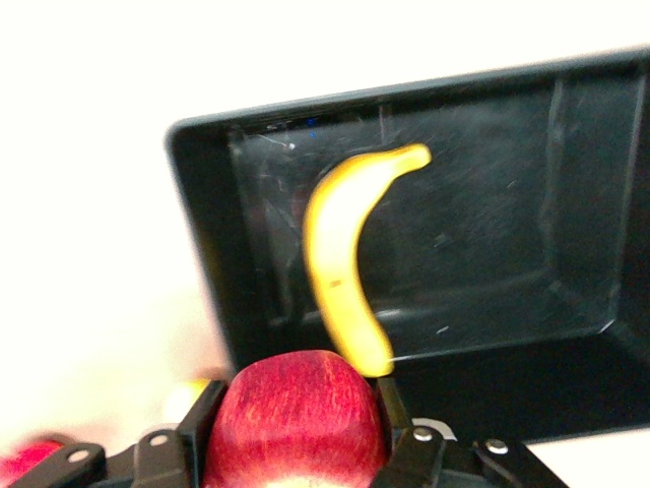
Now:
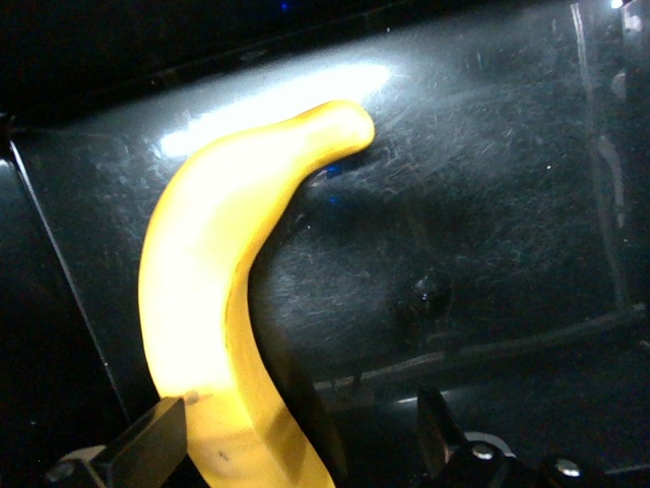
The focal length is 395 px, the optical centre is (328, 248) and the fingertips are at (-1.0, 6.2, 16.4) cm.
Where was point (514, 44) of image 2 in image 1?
[501, 122]
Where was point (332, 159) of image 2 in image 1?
[408, 171]
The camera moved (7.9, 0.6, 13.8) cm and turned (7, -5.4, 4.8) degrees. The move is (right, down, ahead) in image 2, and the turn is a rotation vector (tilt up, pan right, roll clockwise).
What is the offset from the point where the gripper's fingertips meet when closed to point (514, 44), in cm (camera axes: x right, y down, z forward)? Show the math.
Match in image 1: (501, 122)
Lens distortion: small
Without the rotation = (501, 122) rotated by (-7, 5.4, -4.8) degrees = (531, 153)
Disparity in y = 153 - 44 = 109 px
Pixels from centre = 153 - 248 = -95 px
Depth = (focal length * move down - pixels from centre * move ahead) / disparity = (395 * 0.6 - (-95) * 13.8) / 109 = (237 - (-1311)) / 109 = 1548 / 109 = 14.2 cm
Right of the camera = (x - centre x) * depth / focal length = (514 - 328) * 14.2 / 395 = 6.7 cm
Down from the camera = (y - centre y) * depth / focal length = (44 - 248) * 14.2 / 395 = -7.3 cm
From the fingertips = (right, down, depth) - fingertips = (6.7, -7.3, 14.2) - (-1.0, 6.2, 16.4) = (7.7, -13.5, -2.2) cm
Would closing now pinch that exact spot? no
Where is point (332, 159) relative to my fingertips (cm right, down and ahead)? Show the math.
Match in image 1: (408, 171)
Lens distortion: small
Without the rotation = (408, 171) rotated by (-7, 5.4, -4.8) degrees = (441, 211)
Disparity in x = 441 - 332 = 109 px
Pixels from centre = 441 - 328 = 113 px
Depth = (focal length * move right - pixels from centre * move ahead) / disparity = (395 * 7.9 - 113 * 13.8) / 109 = (3120.5 - 1559.4) / 109 = 1561.1 / 109 = 14.3 cm
Right of the camera = (x - centre x) * depth / focal length = (332 - 328) * 14.3 / 395 = 0.1 cm
Down from the camera = (y - centre y) * depth / focal length = (159 - 248) * 14.3 / 395 = -3.2 cm
From the fingertips = (right, down, depth) - fingertips = (0.1, -3.2, 14.3) - (-1.0, 6.2, 16.4) = (1.1, -9.4, -2.1) cm
Would closing now pinch that exact spot? no
